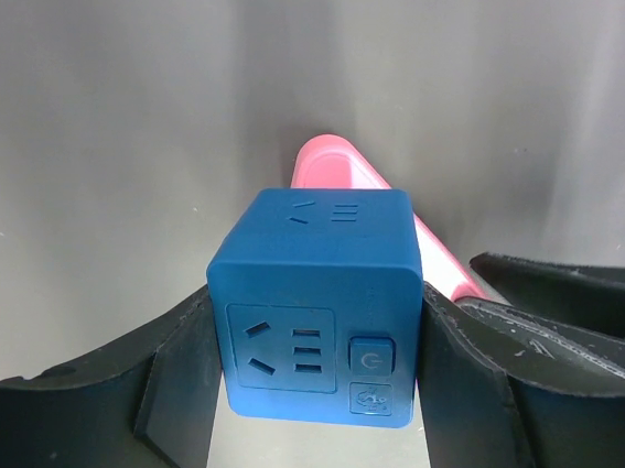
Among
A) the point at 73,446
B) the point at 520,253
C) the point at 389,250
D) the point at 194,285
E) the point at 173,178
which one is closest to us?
the point at 73,446

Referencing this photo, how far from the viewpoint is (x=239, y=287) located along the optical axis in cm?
11.6

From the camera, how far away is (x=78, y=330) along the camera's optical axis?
0.219m

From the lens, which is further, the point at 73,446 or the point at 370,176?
the point at 370,176

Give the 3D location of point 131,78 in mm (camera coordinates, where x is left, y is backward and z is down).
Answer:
(74, -175, -63)

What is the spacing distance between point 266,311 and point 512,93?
179 millimetres

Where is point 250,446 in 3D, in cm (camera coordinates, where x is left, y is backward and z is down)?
(4.1, -28.5, 14.2)

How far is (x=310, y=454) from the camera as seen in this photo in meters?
0.303

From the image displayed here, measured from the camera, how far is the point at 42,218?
19.1 centimetres

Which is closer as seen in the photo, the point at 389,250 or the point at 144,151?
the point at 389,250

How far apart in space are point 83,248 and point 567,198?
0.269 metres

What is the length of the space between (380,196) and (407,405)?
0.222ft

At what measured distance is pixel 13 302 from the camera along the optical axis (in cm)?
20.4

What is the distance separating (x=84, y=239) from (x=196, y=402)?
0.411 ft

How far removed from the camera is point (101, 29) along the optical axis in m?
0.166

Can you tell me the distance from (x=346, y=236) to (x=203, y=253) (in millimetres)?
114

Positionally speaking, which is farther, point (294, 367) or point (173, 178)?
point (173, 178)

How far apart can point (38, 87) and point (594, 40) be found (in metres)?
0.260

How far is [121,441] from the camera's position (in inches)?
2.72

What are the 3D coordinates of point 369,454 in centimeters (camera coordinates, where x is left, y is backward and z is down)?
(-4.3, -31.9, 16.5)

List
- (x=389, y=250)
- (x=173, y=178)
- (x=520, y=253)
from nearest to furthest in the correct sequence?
(x=389, y=250), (x=173, y=178), (x=520, y=253)

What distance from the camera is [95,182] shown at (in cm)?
18.9

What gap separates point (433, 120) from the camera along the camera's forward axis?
215 mm
